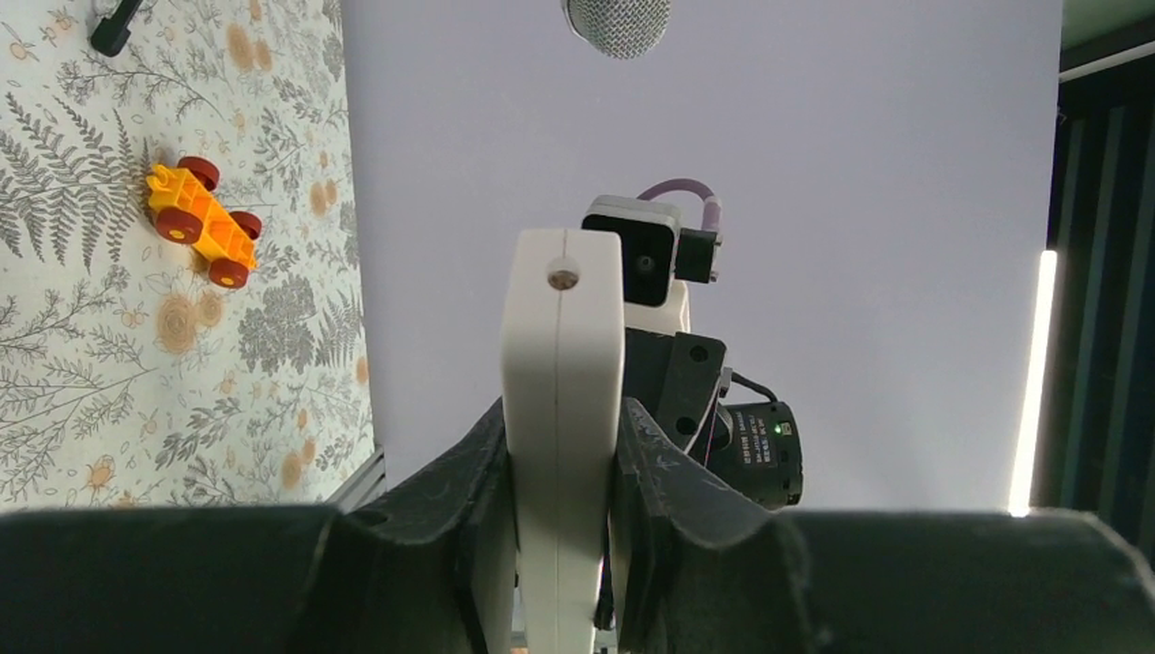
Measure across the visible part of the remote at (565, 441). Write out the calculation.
Physical size: about 1.9 cm
Opposite edges: (507, 441), (614, 441)
Size in the image = 614 - 507 = 107 px
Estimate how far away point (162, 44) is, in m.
0.43
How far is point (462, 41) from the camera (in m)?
0.78
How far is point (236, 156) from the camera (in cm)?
51.5
